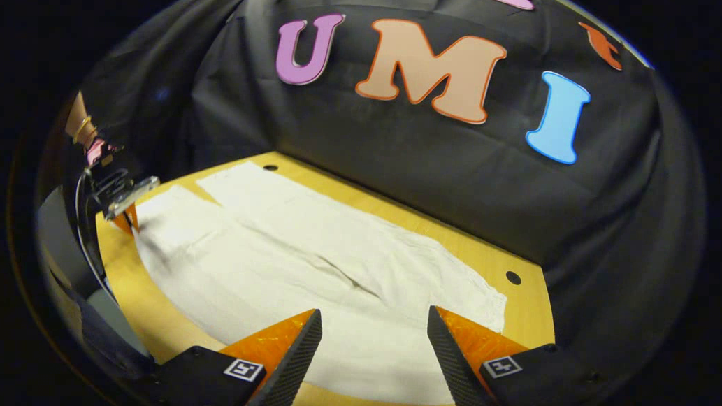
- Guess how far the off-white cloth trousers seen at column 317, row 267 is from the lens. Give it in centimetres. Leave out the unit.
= 36.4
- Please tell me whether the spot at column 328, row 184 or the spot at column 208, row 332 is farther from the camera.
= spot at column 328, row 184
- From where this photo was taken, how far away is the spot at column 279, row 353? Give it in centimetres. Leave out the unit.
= 8.0
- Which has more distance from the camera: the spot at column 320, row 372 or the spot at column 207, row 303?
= spot at column 207, row 303
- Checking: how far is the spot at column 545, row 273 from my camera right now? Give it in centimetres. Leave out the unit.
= 49.6
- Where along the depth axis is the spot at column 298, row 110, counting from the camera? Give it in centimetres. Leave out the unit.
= 59.1
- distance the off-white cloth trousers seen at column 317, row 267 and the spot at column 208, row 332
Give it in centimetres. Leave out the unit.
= 22.3
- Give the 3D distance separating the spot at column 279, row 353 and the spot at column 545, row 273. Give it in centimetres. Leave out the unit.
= 76.7
